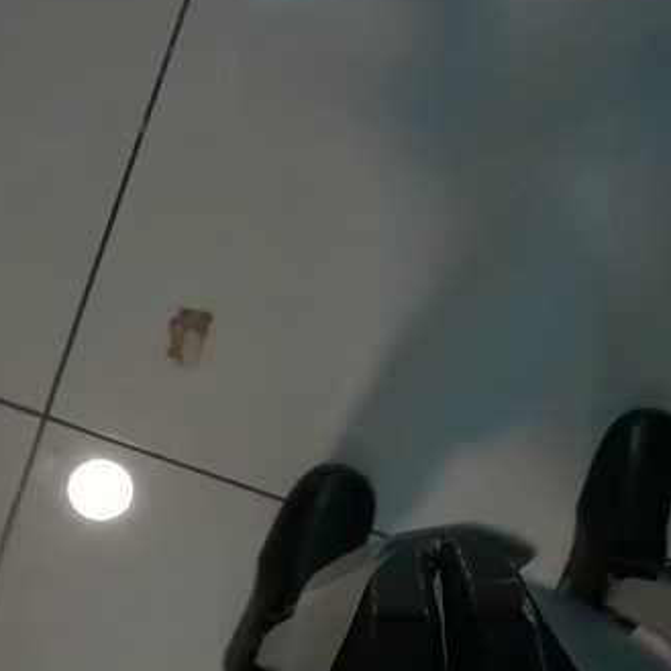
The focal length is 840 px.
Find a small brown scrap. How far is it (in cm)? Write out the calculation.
Pixel: (188, 333)
Opposite edges: (176, 364), (195, 308)
Size in the image = sqrt((195 - 176)^2 + (364 - 308)^2) = 59 px
Actual size: about 4.2 cm
Distance = focal length * actual size / size in the image = 840 * 4.2 / 59 = 59.8 cm
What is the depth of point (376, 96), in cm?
58.4
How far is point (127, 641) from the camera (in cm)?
63.0
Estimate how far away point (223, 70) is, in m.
0.567
